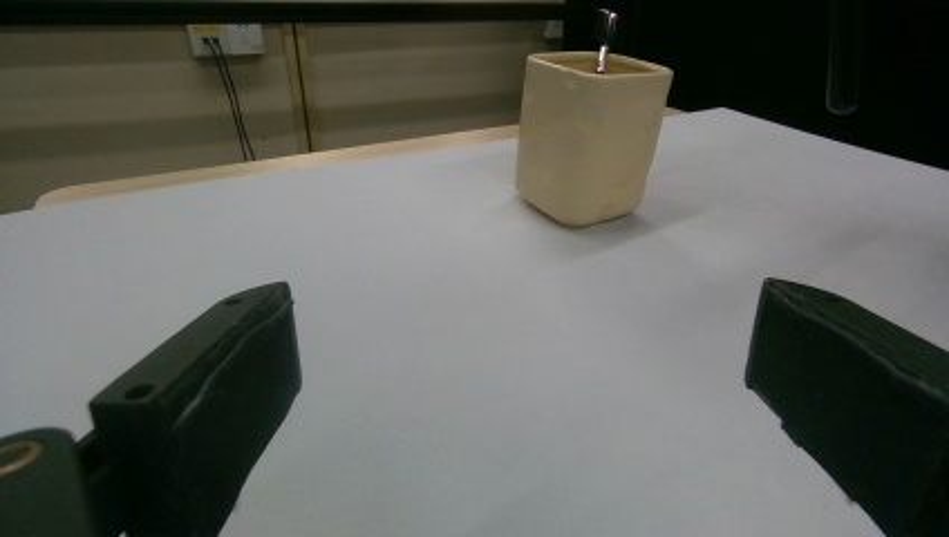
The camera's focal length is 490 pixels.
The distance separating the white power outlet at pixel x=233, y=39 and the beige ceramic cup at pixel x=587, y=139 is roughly 127.0 centimeters.
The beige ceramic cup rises 10.8 centimeters from the table.
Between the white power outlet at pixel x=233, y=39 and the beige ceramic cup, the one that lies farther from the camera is the white power outlet.
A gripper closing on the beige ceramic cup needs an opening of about 9.5 centimeters.
